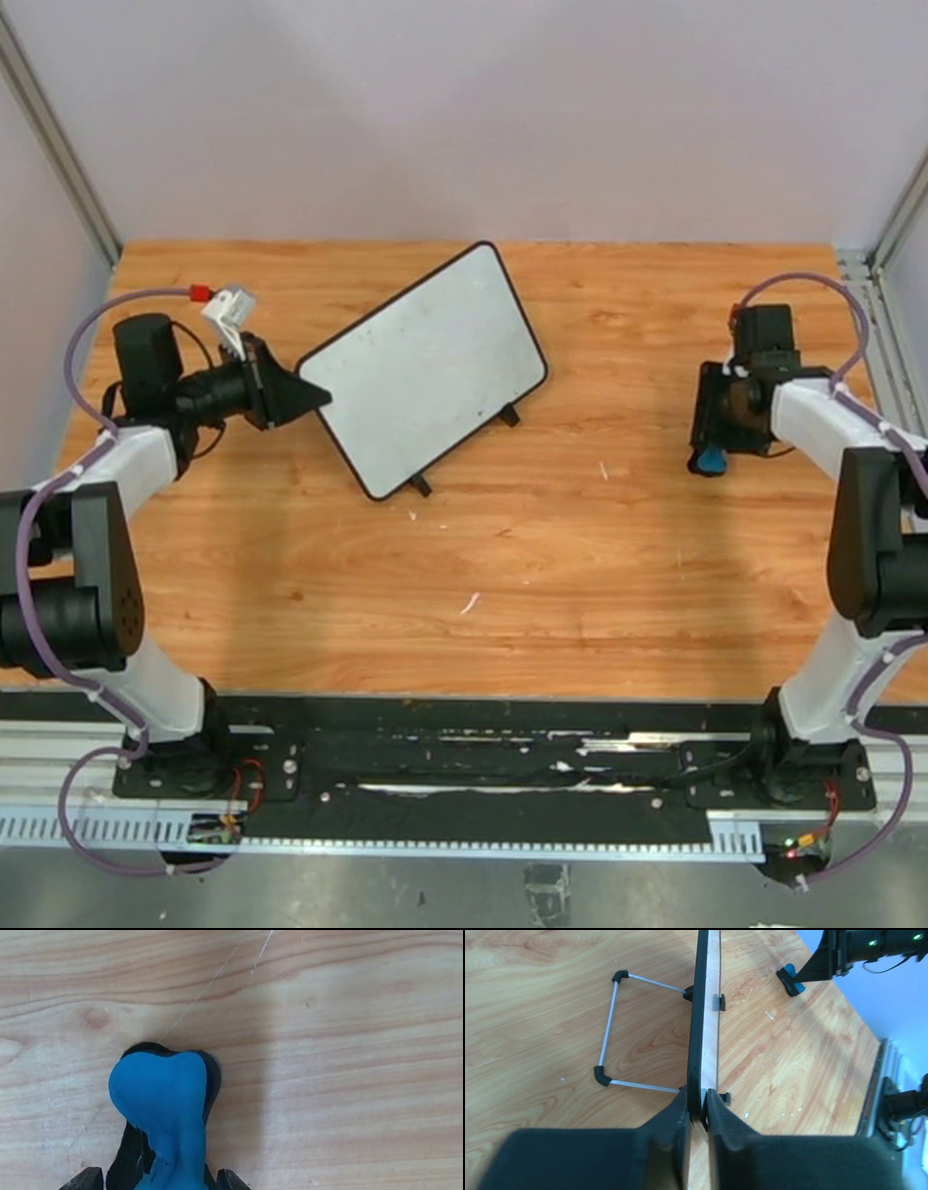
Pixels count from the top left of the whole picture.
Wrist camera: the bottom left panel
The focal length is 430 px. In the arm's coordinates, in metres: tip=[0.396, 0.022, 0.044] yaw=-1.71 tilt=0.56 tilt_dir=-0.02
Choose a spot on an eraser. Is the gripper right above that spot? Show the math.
Eraser: at (161, 1115)
Spot straight below the gripper: (160, 1173)
Offset right in the picture ~ 0.001 m
Offset up in the picture ~ 0.022 m
Picture right, in the arm's axes = (cos(yaw), sin(yaw)) = (cos(-1.71), sin(-1.71)) = (-0.139, -0.990)
Picture up, in the arm's axes = (-sin(yaw), cos(yaw)) = (0.990, -0.139)
Move = offset right * picture right + offset up * picture up = 0.001 * (-0.139, -0.990) + 0.022 * (0.990, -0.139) = (0.022, -0.004) m
Target = tip + move = (0.396, 0.022) + (0.022, -0.004) = (0.418, 0.018) m
Distance to move = sqrt(0.022**2 + (-0.004)**2) = 0.022 m
Lined up (within 0.02 m)? 0.022 >= 0.02, so no
